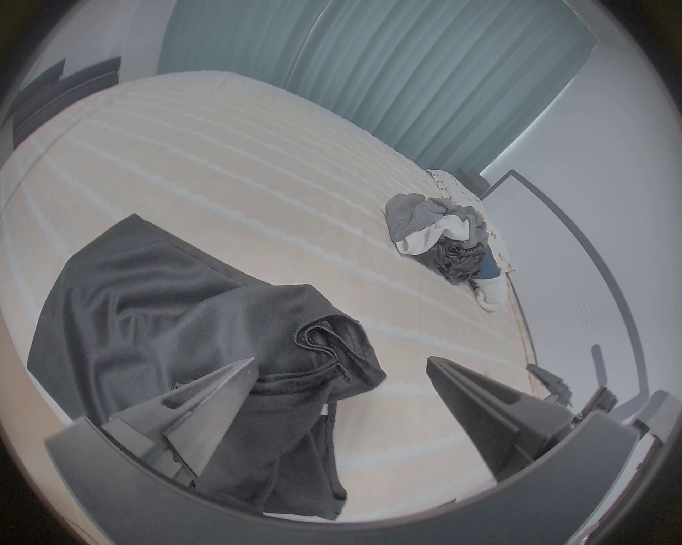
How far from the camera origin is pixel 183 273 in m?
0.130

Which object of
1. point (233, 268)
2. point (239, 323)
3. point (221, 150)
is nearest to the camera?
point (239, 323)

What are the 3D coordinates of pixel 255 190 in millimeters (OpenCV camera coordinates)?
(-126, -123, 247)

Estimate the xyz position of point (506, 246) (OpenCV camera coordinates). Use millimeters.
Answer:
(848, -132, 736)

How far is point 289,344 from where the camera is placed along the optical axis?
0.147m

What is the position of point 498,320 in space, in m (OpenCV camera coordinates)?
(0.492, 0.148, 0.453)

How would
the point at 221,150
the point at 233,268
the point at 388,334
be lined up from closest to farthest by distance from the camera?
the point at 233,268 < the point at 388,334 < the point at 221,150

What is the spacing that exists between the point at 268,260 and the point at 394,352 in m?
0.190

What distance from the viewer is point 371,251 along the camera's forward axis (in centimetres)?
29.9

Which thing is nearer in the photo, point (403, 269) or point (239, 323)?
point (239, 323)

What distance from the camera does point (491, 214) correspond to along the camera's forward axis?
0.928m

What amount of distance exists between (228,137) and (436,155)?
5.119ft

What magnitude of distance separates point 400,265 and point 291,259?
0.643 feet

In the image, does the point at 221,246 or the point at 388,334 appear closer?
the point at 221,246

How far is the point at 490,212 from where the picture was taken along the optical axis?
94.3 cm

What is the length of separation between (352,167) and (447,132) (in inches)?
50.41

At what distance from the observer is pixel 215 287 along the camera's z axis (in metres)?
0.141

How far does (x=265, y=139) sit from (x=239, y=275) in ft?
1.164

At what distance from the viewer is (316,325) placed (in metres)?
0.166

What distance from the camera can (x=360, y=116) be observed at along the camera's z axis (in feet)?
3.697

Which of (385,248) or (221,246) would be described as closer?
(221,246)

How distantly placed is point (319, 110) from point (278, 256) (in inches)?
39.72

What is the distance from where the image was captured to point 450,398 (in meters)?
0.064
